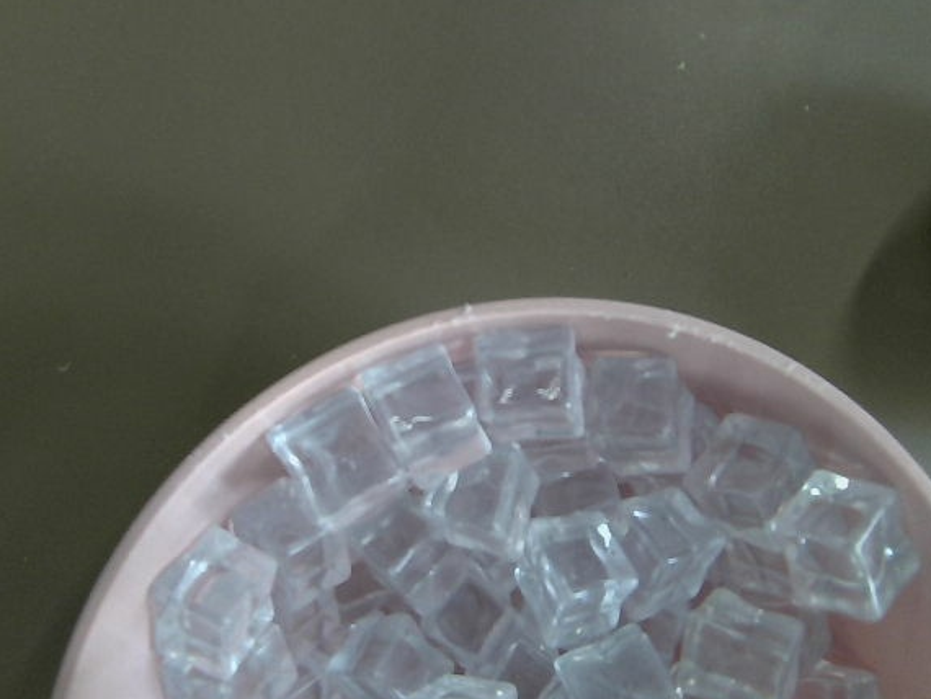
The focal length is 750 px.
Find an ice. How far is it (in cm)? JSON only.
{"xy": [851, 552], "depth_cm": 16.5}
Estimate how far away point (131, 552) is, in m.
0.143
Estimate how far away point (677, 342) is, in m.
0.163
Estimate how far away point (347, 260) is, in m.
0.248
